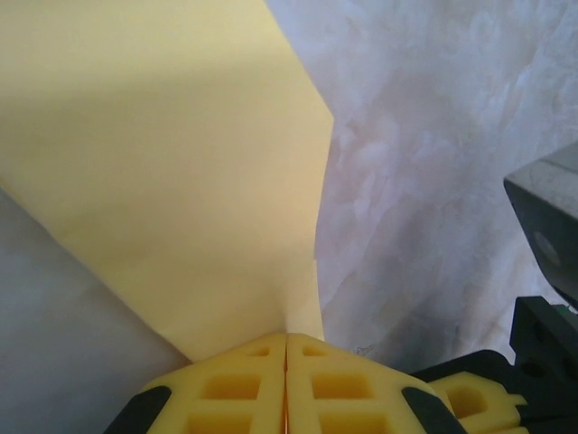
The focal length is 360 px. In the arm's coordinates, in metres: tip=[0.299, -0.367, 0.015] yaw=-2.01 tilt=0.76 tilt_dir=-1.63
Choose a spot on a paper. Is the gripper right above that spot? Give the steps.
Paper: at (165, 131)
Going straight down, the gripper lands at: (283, 347)
Offset right in the picture ≈ -0.028 m
Offset up in the picture ≈ 0.055 m
Picture right, in the arm's axes = (cos(yaw), sin(yaw)) = (cos(-2.01), sin(-2.01)) = (-0.425, -0.905)
Picture up, in the arm's axes = (-sin(yaw), cos(yaw)) = (0.905, -0.425)
Move = offset right · picture right + offset up · picture up = -0.028 · (-0.425, -0.905) + 0.055 · (0.905, -0.425) = (0.062, 0.002) m
Target = tip + move = (0.299, -0.367) + (0.062, 0.002) = (0.361, -0.365) m
Length of the move = √(0.062² + 0.002²) = 0.062 m
Lined up (within 0.02 m)? 0.062 ≥ 0.02, so no
